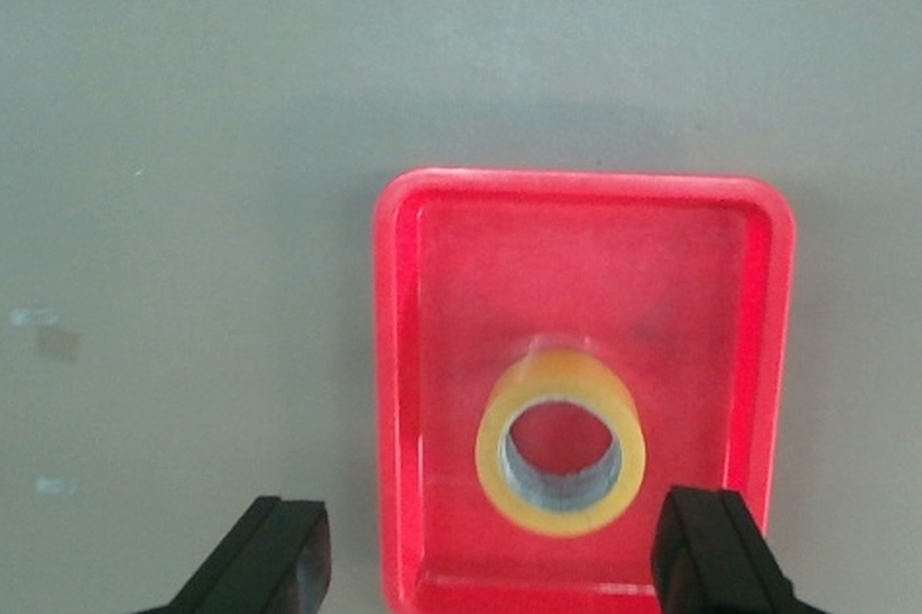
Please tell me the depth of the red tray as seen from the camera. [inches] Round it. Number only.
20
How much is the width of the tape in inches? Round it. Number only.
4
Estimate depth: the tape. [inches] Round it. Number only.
20
